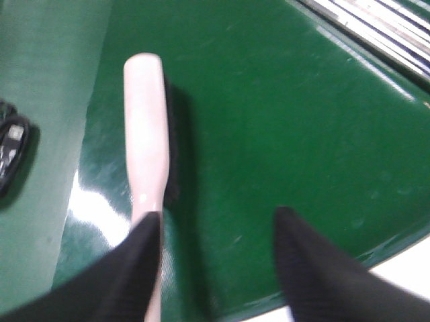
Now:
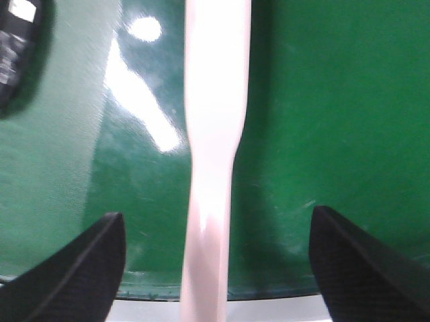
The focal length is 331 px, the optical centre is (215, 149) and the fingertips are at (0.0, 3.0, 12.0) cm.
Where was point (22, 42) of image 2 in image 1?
[12, 153]
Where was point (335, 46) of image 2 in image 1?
[234, 126]
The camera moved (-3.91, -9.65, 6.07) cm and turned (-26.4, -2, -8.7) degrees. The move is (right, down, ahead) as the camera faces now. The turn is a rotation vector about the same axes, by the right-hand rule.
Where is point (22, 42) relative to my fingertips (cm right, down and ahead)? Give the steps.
Same point in image 1: (12, 153)
Lens distortion: small
Without the rotation = (12, 153) rotated by (26.4, 2, 8.7) degrees = (17, -44)
Parallax in y = -44 - 42 = -86 px
Pixels from centre = -44 - 149 = -193 px
Depth = (focal length · move down - pixels from centre · move ahead) / parallax = (331 · (-9.65) - (-193) · 6.07) / (-86) = (-3194.15 - (-1171.51)) / (-86) = -2022.64 / (-86) = 23.5 cm
Right of the camera ≈ -13.5 cm
Down from the camera ≈ -7.5 cm
From the fingertips = (right, down, depth) - fingertips = (-13.5, -7.5, 23.5) - (0.0, 3.0, 12.0) = (-13.5, -10.5, 11.5) cm
Is that point where the fingertips would close? no
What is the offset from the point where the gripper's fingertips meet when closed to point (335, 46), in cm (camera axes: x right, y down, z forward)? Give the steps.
Same point in image 1: (234, 126)
Lens distortion: small
Without the rotation = (234, 126) rotated by (26.4, 2, 8.7) degrees = (266, -40)
Parallax in y = -40 - 46 = -86 px
Pixels from centre = -40 - 149 = -189 px
Depth = (focal length · move down - pixels from centre · move ahead) / parallax = (331 · (-9.65) - (-189) · 6.07) / (-86) = (-3194.15 - (-1147.23)) / (-86) = -2046.92 / (-86) = 23.8 cm
Right of the camera = (x - centre x) · depth / focal length = (335 - 215) · 23.8 / 331 = 8.6 cm
Down from the camera = (y - centre y) · depth / focal length = (46 - 149) · 23.8 / 331 = -7.4 cm
From the fingertips = (right, down, depth) - fingertips = (8.6, -7.4, 23.8) - (0.0, 3.0, 12.0) = (8.6, -10.4, 11.8) cm
Is that point where the fingertips would close? no
